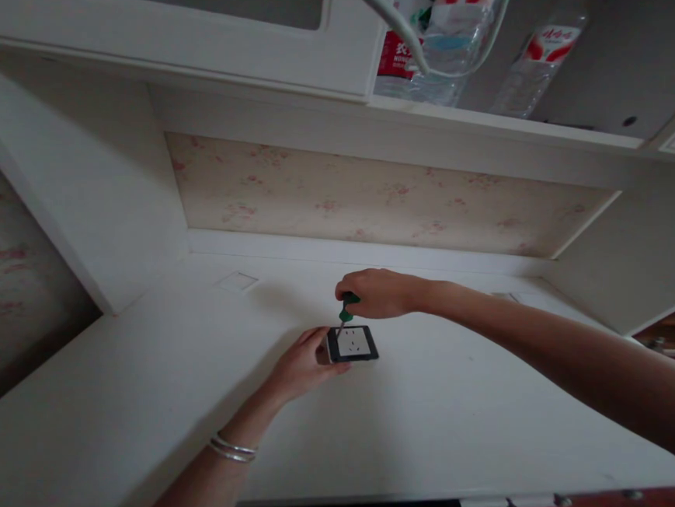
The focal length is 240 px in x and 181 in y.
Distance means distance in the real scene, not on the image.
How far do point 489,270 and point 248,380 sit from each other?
2.537 feet

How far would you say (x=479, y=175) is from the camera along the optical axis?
601mm

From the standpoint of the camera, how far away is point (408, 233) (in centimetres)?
72.0

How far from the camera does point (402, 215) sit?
681mm

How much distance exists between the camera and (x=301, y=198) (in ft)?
2.094

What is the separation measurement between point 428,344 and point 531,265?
0.613 metres

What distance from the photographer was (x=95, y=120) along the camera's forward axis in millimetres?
388

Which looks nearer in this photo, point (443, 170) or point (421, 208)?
point (443, 170)

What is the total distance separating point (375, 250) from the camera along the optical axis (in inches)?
29.39

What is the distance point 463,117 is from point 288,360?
1.672 feet

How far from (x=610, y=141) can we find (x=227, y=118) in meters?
0.645

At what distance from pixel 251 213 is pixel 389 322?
1.684 ft

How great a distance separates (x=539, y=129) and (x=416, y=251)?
0.510 meters

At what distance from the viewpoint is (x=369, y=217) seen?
0.683 meters

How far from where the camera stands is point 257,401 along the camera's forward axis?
0.344 m

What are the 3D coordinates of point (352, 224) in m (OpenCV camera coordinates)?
(0.046, -0.114, 0.701)

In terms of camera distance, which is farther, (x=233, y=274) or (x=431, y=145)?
(x=233, y=274)

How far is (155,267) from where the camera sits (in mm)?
593

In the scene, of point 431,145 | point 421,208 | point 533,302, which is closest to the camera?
point 431,145

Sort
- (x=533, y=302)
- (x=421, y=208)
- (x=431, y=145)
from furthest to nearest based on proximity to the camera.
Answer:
(x=533, y=302) → (x=421, y=208) → (x=431, y=145)

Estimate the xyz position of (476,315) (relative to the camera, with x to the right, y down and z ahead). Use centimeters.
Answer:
(12.7, 7.3, 21.9)

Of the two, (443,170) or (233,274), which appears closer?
(443,170)

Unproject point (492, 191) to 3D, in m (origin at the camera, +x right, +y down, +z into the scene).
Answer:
(0.432, -0.226, 0.637)
